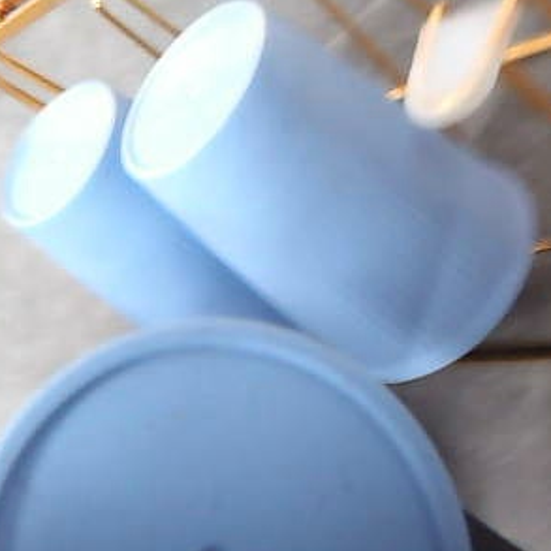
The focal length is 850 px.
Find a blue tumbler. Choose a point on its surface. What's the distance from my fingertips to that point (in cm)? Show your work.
Where the fingertips would meet: at (208, 530), depth ~ 12.3 cm
Blue tumbler: at (384, 239), depth ~ 23.1 cm
Forward = object depth - fingertip depth = 23.1 - 12.3 = 10.8 cm
Right of the fingertips ~ 4.9 cm
Down from the fingertips ~ -5.3 cm
Distance = sqrt(forward**2 + right**2 + down**2) = sqrt(10.8**2 + 4.9**2 + (-5.3)**2) = 13.0 cm
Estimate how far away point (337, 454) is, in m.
0.093
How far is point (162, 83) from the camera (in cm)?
24.1
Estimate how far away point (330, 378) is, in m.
0.094
